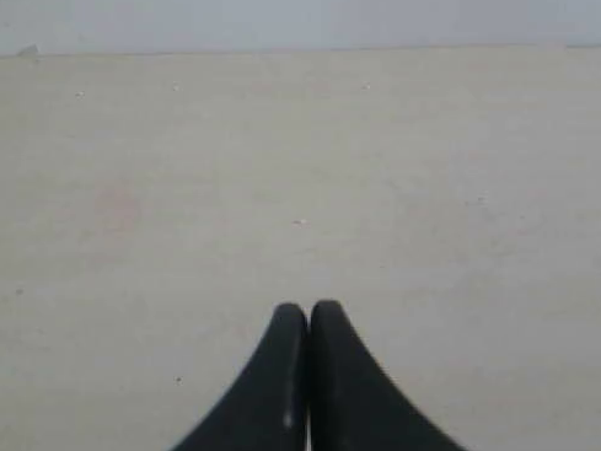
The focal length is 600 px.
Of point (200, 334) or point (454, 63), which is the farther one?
point (454, 63)

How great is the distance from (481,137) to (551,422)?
0.281 meters

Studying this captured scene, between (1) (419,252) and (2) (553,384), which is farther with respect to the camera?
(1) (419,252)

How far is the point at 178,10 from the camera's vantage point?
630 millimetres

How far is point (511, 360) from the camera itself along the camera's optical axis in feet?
1.124

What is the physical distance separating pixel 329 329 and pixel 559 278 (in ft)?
1.089

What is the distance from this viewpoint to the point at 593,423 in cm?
31.3

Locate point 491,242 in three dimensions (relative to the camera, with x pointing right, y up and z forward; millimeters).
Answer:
(131, -12, 419)

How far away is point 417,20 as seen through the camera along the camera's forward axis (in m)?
0.648

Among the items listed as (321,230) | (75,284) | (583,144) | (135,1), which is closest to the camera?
(75,284)

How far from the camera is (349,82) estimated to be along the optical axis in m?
0.613

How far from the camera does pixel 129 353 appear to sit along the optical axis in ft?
1.140

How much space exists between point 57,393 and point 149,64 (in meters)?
0.412

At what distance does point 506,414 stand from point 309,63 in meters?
0.441

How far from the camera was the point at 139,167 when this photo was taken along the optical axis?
491 mm

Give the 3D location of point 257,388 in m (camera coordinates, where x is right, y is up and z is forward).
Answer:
(-0.006, -0.022, 0.086)

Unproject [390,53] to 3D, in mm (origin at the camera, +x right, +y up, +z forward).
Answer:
(101, 194, 671)

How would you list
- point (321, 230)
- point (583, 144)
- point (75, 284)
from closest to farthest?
1. point (75, 284)
2. point (321, 230)
3. point (583, 144)

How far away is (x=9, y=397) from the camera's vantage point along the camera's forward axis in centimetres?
32.7

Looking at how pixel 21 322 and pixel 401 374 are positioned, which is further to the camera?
pixel 21 322

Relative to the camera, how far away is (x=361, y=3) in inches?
24.86

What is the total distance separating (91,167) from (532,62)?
471 mm

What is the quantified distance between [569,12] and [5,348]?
0.625 meters
